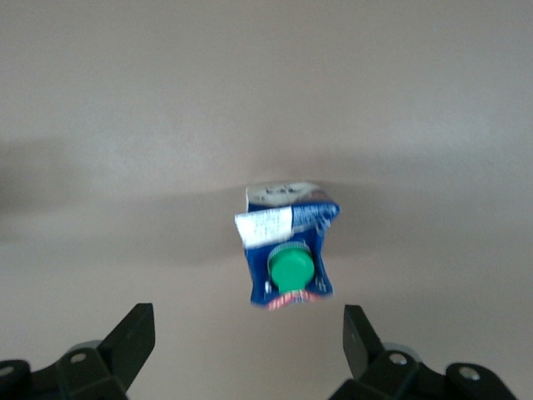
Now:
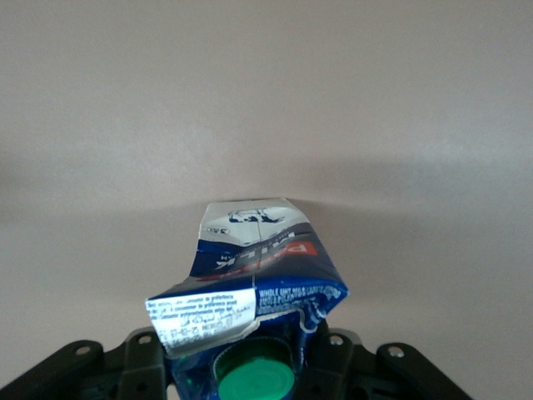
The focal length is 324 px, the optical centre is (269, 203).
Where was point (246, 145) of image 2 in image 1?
[261, 134]
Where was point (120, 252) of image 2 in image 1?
[165, 222]
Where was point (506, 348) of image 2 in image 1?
[464, 282]
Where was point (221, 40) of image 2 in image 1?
[240, 53]
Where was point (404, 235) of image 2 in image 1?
[384, 199]
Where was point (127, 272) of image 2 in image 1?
[172, 238]
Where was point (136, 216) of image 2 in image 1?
[177, 193]
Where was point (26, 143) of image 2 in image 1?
[88, 139]
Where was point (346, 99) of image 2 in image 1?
[336, 96]
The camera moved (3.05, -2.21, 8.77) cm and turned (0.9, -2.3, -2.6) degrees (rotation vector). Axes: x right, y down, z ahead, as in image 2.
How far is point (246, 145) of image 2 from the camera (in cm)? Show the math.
Match in image 1: (261, 134)
Lens distortion: small
Corrected for the turn = (261, 134) rotated by (-0.9, 2.3, 2.6) degrees = (277, 139)
Shift in x = 277 - 246 = 31 px
Pixels from centre = 277 - 269 = 8 px
Depth = (focal length · move right - pixels from centre · move ahead) / shift = (324 · 3.05 - 8 · 8.77) / 31 = (988.2 - 70.16) / 31 = 918.04 / 31 = 29.6 cm
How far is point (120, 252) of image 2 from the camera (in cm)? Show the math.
Match in image 1: (165, 222)
Lens distortion: small
Corrected for the turn = (165, 222) rotated by (-0.9, 2.3, 2.6) degrees = (178, 222)
Shift in x = 178 - 120 = 58 px
Pixels from centre = 178 - 269 = -91 px
Depth = (focal length · move right - pixels from centre · move ahead) / shift = (324 · 3.05 - (-91) · 8.77) / 58 = (988.2 - (-798.07)) / 58 = 1786.27 / 58 = 30.8 cm
